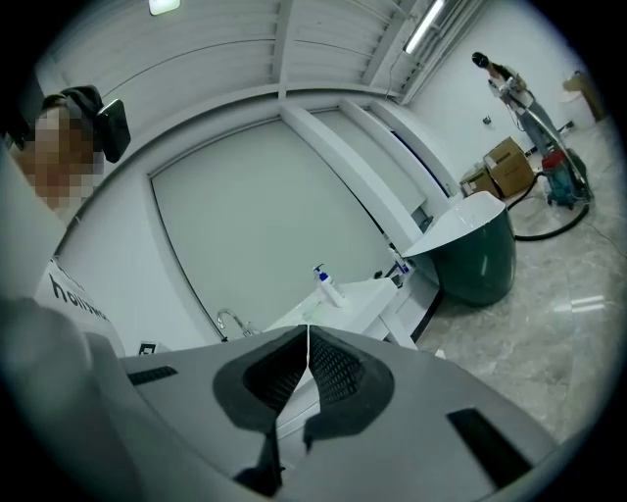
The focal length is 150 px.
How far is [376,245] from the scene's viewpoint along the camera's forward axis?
125.8 cm

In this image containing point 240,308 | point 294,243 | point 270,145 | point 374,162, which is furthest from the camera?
point 374,162

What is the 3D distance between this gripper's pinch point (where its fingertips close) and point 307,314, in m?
0.617

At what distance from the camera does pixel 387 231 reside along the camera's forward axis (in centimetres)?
126.1

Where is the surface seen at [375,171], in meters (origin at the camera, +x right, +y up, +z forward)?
(0.717, 0.927, 1.471)

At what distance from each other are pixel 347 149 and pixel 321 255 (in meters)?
1.037

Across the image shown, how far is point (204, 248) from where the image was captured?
0.928m

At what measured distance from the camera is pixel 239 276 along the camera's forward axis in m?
0.947

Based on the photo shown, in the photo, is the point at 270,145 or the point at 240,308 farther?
the point at 270,145

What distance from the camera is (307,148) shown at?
1353mm

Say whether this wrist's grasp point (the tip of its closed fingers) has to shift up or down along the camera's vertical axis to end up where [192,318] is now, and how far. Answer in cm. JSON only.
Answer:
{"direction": "down", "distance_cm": 32.0}

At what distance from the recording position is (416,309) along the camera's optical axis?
0.954 m

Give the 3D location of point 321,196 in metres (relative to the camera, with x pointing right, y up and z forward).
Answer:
(0.084, 0.494, 1.242)

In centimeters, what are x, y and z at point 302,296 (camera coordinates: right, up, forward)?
(-6.9, -30.4, 101.4)

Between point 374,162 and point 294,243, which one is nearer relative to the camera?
point 294,243

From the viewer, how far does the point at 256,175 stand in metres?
1.152

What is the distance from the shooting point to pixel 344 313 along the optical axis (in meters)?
0.450

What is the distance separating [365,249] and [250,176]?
1172mm

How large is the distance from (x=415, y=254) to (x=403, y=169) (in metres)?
1.580

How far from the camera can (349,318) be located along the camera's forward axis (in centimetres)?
35.4

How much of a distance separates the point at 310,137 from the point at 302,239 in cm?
109.9

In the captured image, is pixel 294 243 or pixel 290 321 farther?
pixel 294 243

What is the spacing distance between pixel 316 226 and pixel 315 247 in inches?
6.74

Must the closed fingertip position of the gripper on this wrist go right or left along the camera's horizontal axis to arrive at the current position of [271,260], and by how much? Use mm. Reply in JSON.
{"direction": "left", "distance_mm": 277}

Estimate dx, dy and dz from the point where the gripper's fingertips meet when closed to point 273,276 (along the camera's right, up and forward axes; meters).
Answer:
(-0.258, -0.105, 0.895)

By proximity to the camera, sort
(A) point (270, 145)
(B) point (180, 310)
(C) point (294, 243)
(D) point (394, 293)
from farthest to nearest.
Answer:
(A) point (270, 145) → (C) point (294, 243) → (B) point (180, 310) → (D) point (394, 293)

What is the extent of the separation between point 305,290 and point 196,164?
1506 millimetres
